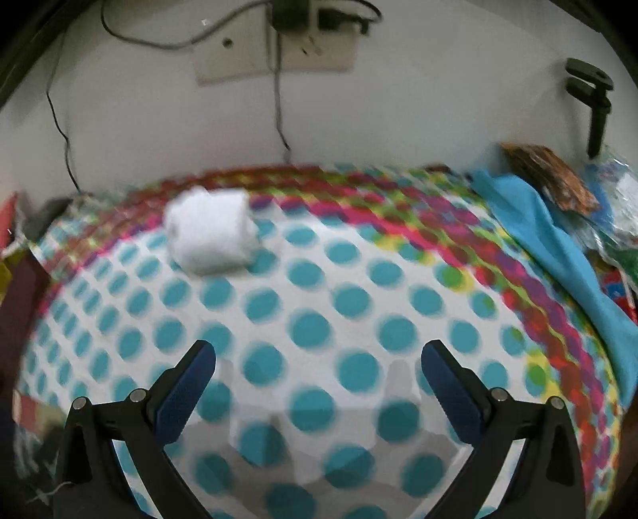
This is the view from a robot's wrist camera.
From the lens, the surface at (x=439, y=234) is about 19.2 centimeters away.
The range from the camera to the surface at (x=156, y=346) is 12.8 centimeters.
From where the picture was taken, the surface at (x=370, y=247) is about 18.1 centimeters away.
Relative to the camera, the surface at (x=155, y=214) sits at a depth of 22.0 centimeters.
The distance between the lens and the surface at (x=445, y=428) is 9.6 centimeters.
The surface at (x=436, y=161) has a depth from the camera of 26.8 centimeters.
